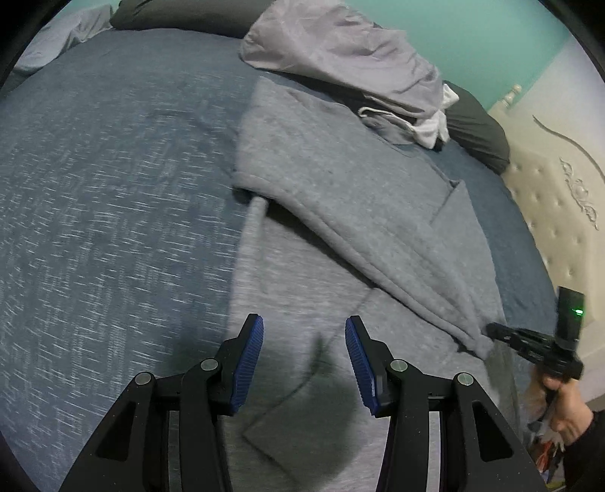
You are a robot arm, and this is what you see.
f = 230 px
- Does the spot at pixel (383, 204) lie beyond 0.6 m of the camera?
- No.
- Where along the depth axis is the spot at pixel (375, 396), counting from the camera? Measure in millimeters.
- 67 mm.
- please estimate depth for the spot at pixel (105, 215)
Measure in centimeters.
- 13 cm.
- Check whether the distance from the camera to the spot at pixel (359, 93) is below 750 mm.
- Yes.
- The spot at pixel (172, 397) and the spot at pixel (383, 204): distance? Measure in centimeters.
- 27 cm.
